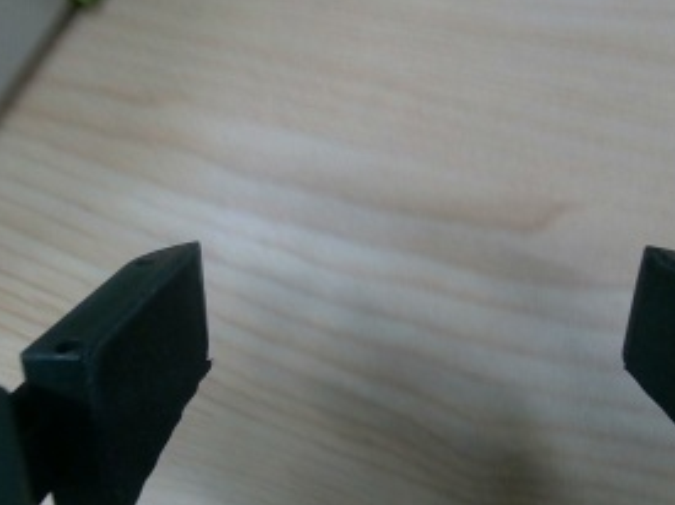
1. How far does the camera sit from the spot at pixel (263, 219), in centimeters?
15.5 cm
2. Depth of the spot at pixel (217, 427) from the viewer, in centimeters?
13.0 cm
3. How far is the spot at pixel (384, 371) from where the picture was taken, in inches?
5.2 in
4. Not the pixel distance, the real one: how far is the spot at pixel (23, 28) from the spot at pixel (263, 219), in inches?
4.3 in
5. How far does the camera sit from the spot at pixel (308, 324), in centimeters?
14.0 cm
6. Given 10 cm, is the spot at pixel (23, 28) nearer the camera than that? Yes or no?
No
